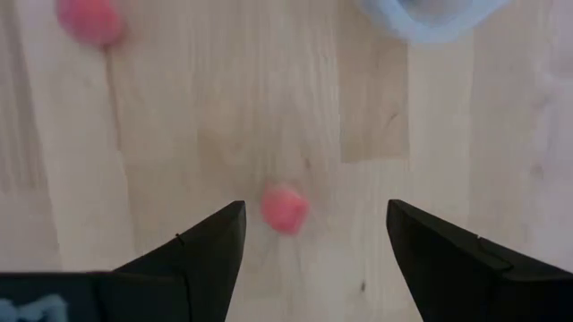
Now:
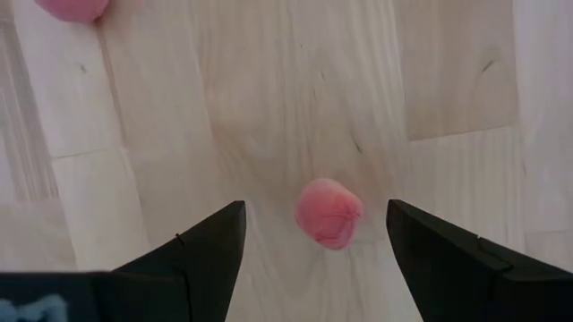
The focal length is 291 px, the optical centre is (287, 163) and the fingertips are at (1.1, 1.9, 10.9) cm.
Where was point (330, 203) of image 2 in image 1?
[287, 203]
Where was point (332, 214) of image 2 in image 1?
[289, 210]
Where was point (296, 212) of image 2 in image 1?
[262, 208]
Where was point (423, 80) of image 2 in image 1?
[353, 121]
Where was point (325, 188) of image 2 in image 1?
[284, 191]
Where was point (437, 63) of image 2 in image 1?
[362, 111]
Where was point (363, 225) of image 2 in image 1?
[307, 221]
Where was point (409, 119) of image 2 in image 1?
[343, 147]
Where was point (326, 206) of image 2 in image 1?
[285, 204]
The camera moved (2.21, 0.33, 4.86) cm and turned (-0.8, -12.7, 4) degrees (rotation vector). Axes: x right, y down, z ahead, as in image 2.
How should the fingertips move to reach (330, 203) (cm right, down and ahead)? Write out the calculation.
In image 1: (287, 203)
Lens distortion: small
Corrected for the turn = (287, 203) rotated by (0.8, 12.7, -4) degrees = (355, 197)
Parallax in x = 355 - 330 = 25 px
Pixels from centre = 355 - 287 = 68 px
Depth = (focal length * move right - pixels from centre * move ahead) / parallax = (291 * 2.21 - 68 * 4.86) / 25 = (643.11 - 330.48) / 25 = 312.63 / 25 = 12.5 cm
Right of the camera = (x - centre x) * depth / focal length = (330 - 287) * 12.5 / 291 = 1.8 cm
Down from the camera = (y - centre y) * depth / focal length = (203 - 163) * 12.5 / 291 = 1.7 cm
Offset = (right, down, depth) - fingertips = (1.8, 1.7, 12.5) - (1.1, 1.9, 10.9) = (0.7, -0.2, 1.6) cm
Between the fingers? no
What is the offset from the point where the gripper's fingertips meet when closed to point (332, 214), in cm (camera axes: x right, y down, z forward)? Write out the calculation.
In image 1: (289, 210)
Lens distortion: small
Corrected for the turn = (289, 210) rotated by (0.8, 12.7, -4) degrees = (358, 205)
Parallax in x = 358 - 332 = 26 px
Pixels from centre = 358 - 287 = 71 px
Depth = (focal length * move right - pixels from centre * move ahead) / parallax = (291 * 2.21 - 71 * 4.86) / 26 = (643.11 - 345.06) / 26 = 298.05 / 26 = 11.5 cm
Right of the camera = (x - centre x) * depth / focal length = (332 - 287) * 11.5 / 291 = 1.8 cm
Down from the camera = (y - centre y) * depth / focal length = (214 - 163) * 11.5 / 291 = 2.0 cm
Offset = (right, down, depth) - fingertips = (1.8, 2.0, 11.5) - (1.1, 1.9, 10.9) = (0.7, 0.1, 0.6) cm
Between the fingers? yes
